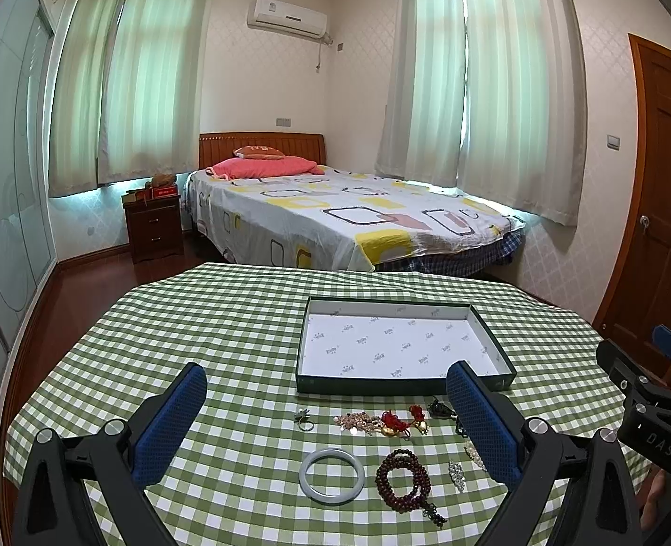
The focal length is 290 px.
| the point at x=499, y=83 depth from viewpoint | 138.0 cm |
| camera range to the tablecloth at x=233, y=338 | 46.1 cm |
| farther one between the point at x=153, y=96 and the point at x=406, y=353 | the point at x=153, y=96 |
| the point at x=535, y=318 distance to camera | 57.3 cm |
